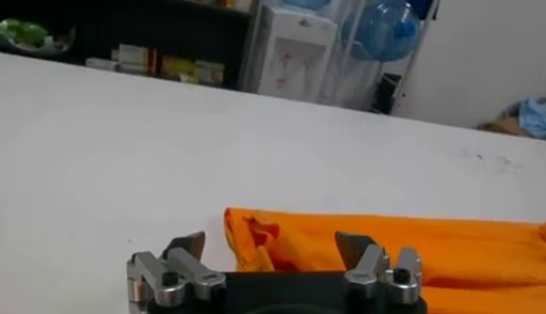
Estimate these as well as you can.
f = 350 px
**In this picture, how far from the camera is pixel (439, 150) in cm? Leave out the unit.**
61

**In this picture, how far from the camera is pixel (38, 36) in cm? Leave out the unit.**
143

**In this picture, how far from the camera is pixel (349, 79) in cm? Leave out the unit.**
204

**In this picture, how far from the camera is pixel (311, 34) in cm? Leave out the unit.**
152

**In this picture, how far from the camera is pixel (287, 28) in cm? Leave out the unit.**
149

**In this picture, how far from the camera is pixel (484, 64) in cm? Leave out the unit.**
215

